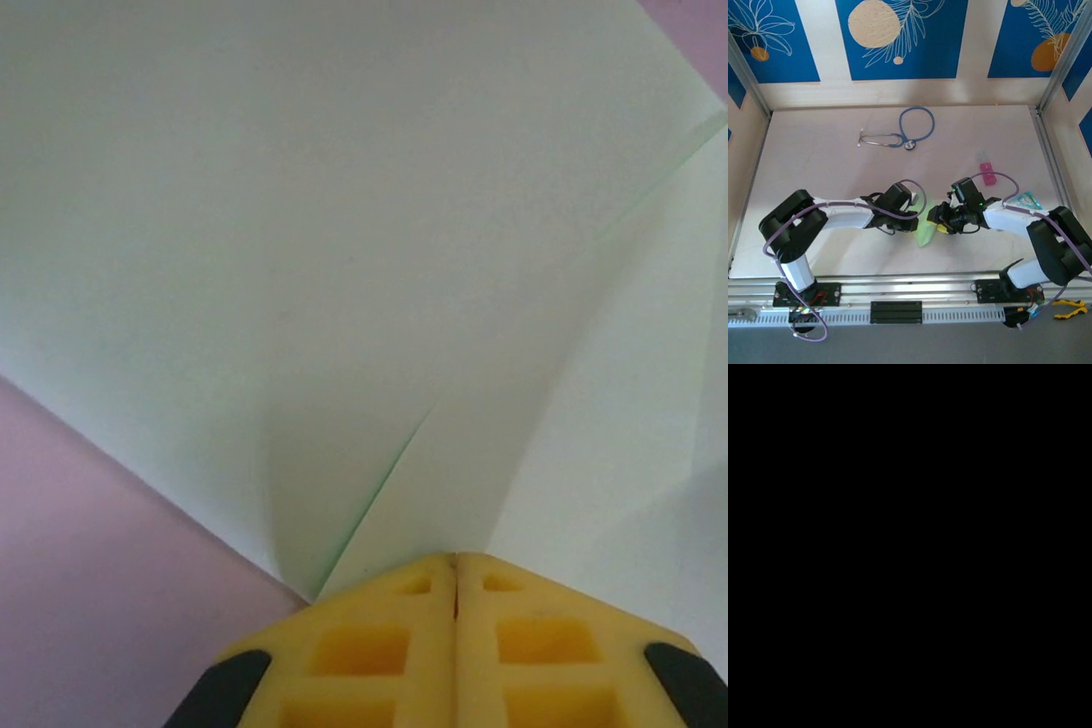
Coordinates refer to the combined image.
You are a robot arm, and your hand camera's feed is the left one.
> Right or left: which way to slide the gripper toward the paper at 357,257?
Should be left.
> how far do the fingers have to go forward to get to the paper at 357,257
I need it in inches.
The paper at 357,257 is 0.4in ahead.
